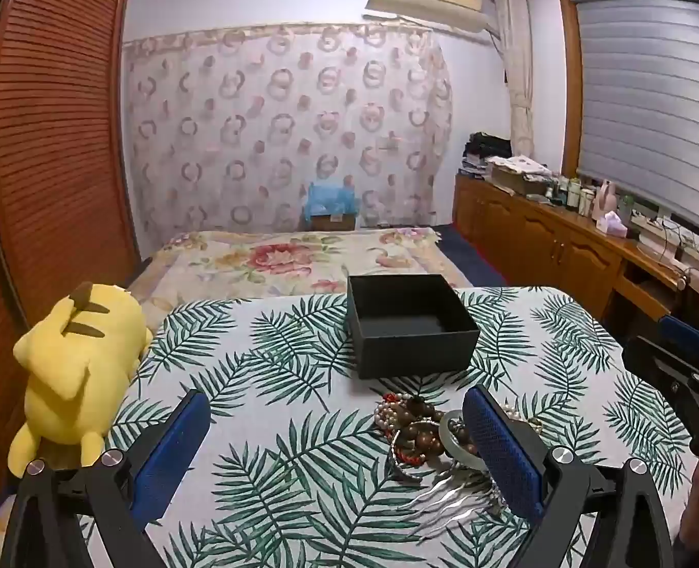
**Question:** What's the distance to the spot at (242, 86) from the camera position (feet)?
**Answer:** 5.5

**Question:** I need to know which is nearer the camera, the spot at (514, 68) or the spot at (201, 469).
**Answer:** spot at (201, 469)

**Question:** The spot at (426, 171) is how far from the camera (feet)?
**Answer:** 7.1

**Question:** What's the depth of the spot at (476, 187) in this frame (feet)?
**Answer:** 6.6

